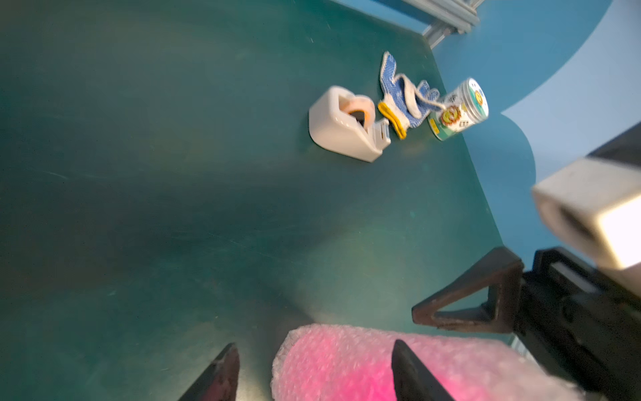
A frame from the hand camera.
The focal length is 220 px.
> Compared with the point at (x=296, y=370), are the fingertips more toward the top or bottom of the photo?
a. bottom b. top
b
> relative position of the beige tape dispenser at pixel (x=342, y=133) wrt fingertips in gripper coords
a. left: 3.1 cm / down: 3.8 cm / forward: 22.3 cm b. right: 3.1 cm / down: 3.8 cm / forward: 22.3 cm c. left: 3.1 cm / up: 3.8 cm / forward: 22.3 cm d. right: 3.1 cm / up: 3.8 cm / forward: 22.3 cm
d
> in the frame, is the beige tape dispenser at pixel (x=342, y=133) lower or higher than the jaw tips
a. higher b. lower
a
